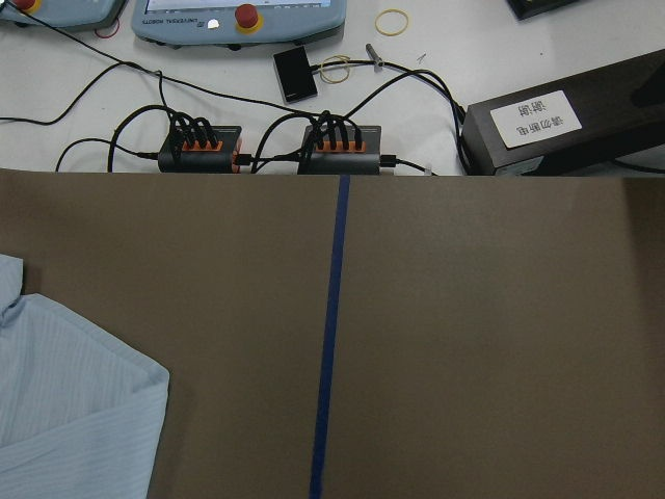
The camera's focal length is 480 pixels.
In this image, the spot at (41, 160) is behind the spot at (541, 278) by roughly 0.229 metres.
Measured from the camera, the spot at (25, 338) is 0.448 metres away.
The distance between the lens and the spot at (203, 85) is 0.648 metres.
